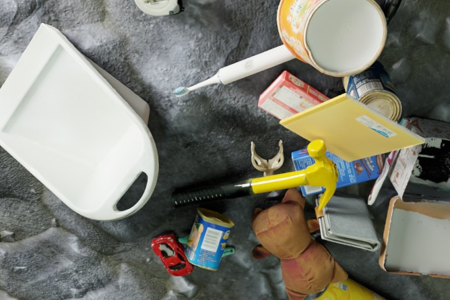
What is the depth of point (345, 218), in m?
1.062
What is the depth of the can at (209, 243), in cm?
107.5
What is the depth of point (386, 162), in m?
1.056
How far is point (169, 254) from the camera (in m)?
1.140
